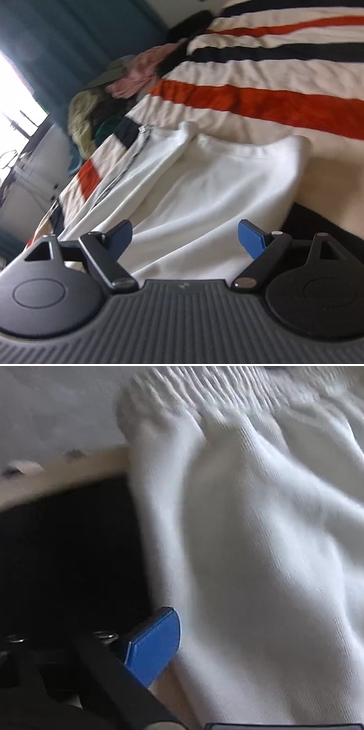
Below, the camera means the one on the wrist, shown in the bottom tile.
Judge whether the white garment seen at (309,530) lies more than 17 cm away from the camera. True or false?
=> True.
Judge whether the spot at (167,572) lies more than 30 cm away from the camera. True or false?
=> False.
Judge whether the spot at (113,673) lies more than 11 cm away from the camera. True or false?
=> False.
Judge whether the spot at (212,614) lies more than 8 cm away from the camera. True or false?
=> True.
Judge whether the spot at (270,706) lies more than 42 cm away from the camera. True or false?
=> False.
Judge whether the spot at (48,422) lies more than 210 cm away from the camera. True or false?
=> False.
